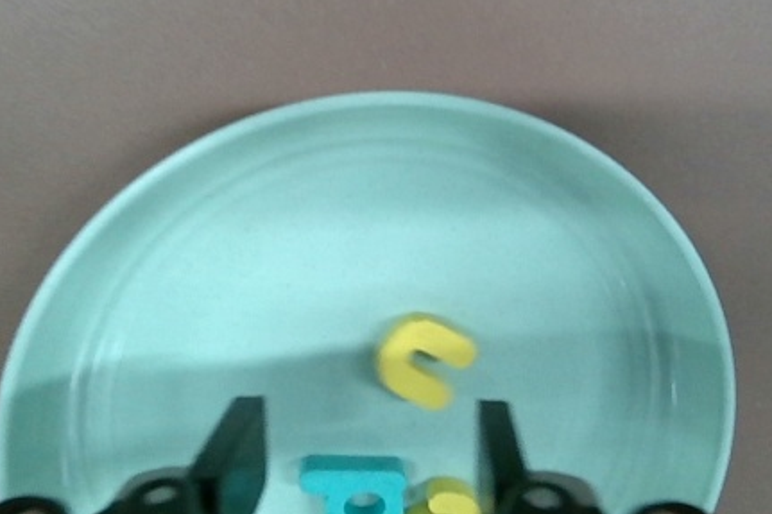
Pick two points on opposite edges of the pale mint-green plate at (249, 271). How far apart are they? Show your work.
True size: about 18.6 cm
Edges: (11, 352), (729, 352)
Size in pixels = 729 - 11 = 718 px
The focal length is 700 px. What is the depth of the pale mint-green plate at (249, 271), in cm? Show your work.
Depth = focal length * true size / size in pixels = 700 * 18.6 / 718 = 18.1 cm
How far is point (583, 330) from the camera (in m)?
0.208
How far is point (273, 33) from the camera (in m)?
0.184
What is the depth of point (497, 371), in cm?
20.9
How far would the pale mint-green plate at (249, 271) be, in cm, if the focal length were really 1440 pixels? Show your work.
Depth = focal length * true size / size in pixels = 1440 * 18.6 / 718 = 37.3 cm
